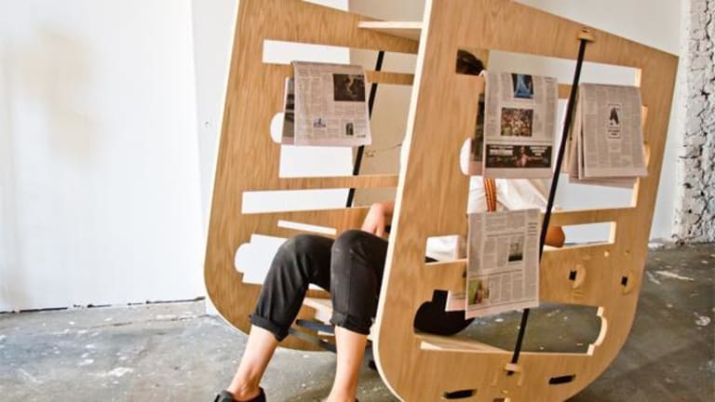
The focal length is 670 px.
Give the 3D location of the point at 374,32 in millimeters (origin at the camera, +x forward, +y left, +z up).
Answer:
(1854, -48, 466)

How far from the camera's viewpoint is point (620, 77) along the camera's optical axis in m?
3.44

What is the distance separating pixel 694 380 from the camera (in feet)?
6.27

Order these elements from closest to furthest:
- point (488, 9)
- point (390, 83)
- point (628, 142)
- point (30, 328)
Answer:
point (488, 9), point (628, 142), point (390, 83), point (30, 328)

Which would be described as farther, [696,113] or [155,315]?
[696,113]

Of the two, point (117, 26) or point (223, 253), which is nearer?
point (223, 253)

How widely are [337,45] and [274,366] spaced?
97 centimetres

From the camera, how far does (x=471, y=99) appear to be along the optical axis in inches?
52.7

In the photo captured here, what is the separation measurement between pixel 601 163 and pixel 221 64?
4.74 ft

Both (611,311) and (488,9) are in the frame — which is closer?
(488,9)

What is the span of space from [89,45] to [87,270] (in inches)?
34.2

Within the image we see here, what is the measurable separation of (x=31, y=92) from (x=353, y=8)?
1310 millimetres

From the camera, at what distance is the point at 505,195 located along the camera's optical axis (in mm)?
1586

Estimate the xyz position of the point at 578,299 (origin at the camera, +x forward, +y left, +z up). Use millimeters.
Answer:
(1638, -539, -239)

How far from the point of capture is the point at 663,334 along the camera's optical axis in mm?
2299

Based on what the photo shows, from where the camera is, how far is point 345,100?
6.04ft

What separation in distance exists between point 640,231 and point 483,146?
0.65m

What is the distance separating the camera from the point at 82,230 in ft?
8.59

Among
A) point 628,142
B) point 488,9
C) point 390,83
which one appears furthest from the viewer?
point 390,83

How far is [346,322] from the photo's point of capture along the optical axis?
1.46 meters

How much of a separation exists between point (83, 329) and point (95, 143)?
2.30 feet

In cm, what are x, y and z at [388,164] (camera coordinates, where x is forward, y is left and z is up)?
(297, -14, 16)

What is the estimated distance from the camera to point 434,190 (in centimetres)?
133
